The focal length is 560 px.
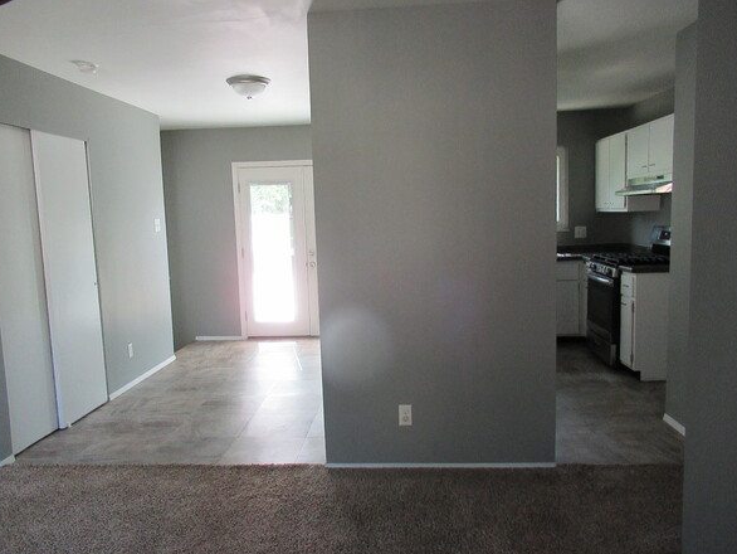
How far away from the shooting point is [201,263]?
665 cm

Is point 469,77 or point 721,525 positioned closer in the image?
point 721,525

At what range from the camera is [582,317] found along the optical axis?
5721 mm

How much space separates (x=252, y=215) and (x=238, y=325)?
1320mm

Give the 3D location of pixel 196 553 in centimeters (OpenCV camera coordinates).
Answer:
(-73, 118, 237)

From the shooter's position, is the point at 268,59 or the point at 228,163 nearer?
the point at 268,59

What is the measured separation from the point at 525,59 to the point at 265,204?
4.24 meters

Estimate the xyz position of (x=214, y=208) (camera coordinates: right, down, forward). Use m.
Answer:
(-1.81, -0.81, 6.59)

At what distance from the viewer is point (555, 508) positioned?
2.63 meters

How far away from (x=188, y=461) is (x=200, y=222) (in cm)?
385

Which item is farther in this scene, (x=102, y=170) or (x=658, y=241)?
(x=658, y=241)

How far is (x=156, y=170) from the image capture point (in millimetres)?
5450

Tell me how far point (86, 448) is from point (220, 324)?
3.25 meters

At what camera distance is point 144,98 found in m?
4.69

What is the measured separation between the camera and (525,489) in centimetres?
281

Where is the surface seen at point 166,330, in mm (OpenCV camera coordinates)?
(-2029, 537, 5601)

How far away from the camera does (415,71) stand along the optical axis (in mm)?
2878

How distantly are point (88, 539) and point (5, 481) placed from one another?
940 mm

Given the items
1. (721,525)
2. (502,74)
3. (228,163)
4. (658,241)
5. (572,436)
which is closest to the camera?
(721,525)

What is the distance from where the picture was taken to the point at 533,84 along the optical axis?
112 inches

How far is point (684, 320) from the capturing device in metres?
3.43

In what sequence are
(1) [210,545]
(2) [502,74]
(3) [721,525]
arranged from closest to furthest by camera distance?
(3) [721,525] < (1) [210,545] < (2) [502,74]

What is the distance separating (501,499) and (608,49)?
9.40ft
